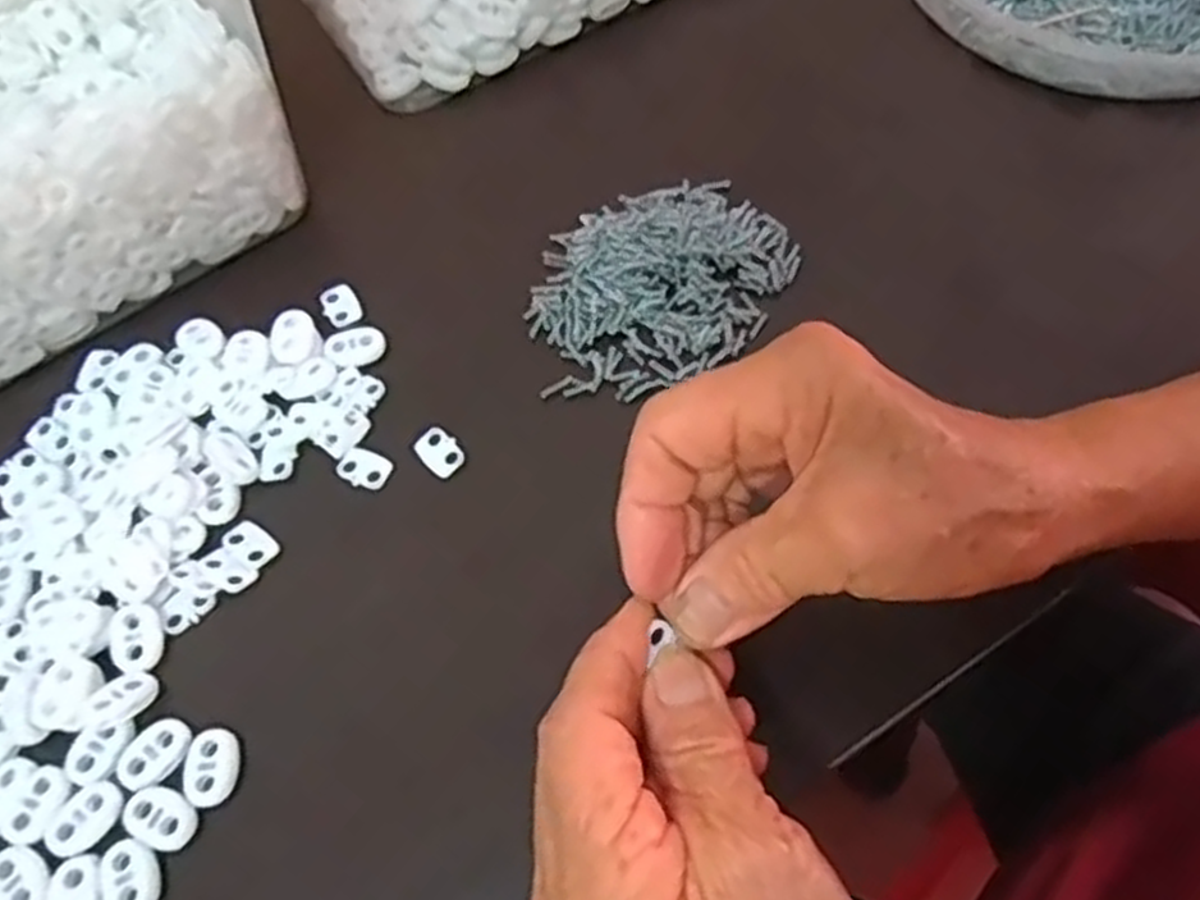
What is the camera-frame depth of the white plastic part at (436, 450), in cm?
35.6
